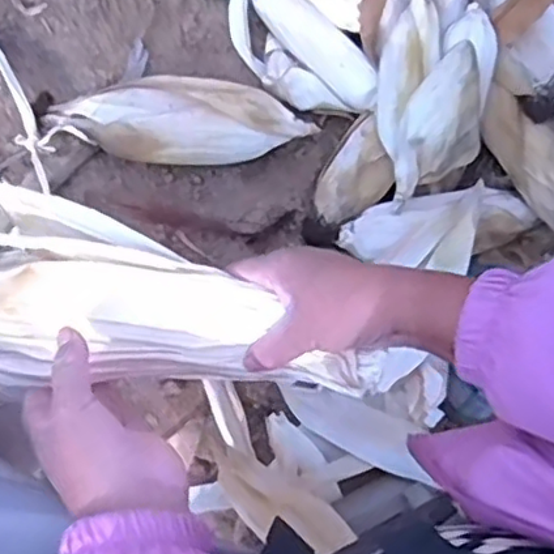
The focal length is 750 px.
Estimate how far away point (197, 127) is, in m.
0.819
